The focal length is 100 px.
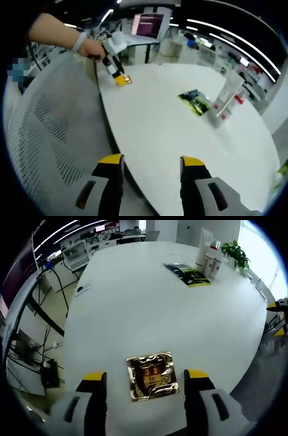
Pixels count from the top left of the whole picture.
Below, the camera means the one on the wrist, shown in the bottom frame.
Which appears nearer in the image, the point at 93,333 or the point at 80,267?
the point at 93,333

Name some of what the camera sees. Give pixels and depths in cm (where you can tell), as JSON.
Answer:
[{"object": "crinkled gold foil sachet", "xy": [152, 376], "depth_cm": 11.8}, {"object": "tall tube", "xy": [203, 252]}, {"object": "round white table", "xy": [148, 315], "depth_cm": 17.0}, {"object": "potted plant", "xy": [236, 253]}]

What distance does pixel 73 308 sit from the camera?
0.189 metres

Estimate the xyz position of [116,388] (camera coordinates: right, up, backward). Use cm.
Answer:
(-4.1, -8.3, -10.9)

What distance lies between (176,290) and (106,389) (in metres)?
0.241

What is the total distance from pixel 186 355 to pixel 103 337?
0.137 meters

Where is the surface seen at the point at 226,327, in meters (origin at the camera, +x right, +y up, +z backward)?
(0.179, 0.002, -0.154)

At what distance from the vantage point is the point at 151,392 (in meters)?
0.106

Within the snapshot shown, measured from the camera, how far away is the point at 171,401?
0.320ft

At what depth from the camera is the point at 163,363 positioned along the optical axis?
0.126 metres

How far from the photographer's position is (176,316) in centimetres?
16.7

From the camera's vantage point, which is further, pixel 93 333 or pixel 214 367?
pixel 93 333

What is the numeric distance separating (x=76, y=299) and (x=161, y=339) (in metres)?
0.252

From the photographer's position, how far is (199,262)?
0.238 meters

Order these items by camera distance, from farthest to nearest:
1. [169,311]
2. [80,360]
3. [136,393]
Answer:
[169,311] > [80,360] > [136,393]

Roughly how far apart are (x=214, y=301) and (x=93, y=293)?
1.052ft

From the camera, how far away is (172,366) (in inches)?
4.84

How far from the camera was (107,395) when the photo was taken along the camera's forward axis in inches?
4.01
